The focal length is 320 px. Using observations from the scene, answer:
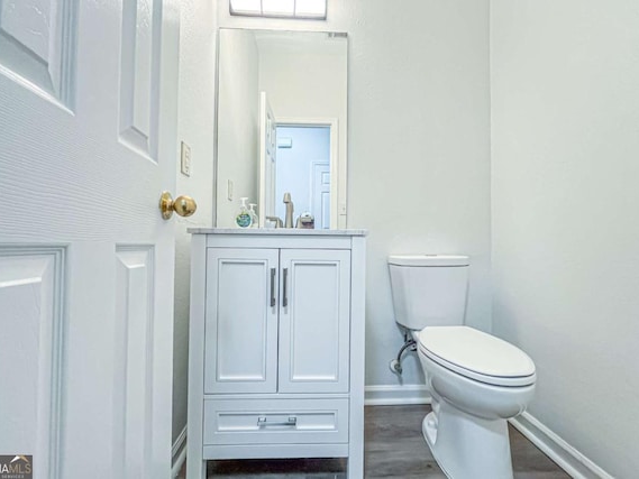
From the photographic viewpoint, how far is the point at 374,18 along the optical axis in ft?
5.63

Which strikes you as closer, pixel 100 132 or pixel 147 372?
pixel 100 132

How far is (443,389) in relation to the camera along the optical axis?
114 cm

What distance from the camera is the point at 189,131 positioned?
1.29 meters

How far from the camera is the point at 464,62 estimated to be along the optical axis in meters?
1.76

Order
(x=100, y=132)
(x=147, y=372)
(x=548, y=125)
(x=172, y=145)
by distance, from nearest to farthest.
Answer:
(x=100, y=132) < (x=147, y=372) < (x=172, y=145) < (x=548, y=125)

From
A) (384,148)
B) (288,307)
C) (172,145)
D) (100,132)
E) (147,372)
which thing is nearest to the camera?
(100,132)

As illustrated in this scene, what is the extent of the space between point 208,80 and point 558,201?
163 centimetres

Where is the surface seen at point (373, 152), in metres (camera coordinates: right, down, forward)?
(0.29, -0.47, 1.73)

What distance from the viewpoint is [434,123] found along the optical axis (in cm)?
176

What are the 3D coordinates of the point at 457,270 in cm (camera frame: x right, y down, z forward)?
(67, 15, 157)

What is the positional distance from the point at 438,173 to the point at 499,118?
1.38 feet

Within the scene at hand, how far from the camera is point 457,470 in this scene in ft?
3.75

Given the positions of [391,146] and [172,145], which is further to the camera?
[391,146]

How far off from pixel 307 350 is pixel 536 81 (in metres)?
1.54

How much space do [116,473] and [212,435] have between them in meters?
0.66

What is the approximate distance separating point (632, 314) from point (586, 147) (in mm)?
602

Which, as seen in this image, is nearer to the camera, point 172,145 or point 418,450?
point 172,145

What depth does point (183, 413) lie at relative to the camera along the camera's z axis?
128 cm

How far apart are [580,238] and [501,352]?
54 cm

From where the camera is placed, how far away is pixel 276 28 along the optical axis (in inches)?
66.9

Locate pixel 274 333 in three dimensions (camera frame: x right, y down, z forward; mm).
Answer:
(-156, 327, 1119)

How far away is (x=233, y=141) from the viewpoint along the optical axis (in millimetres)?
1645
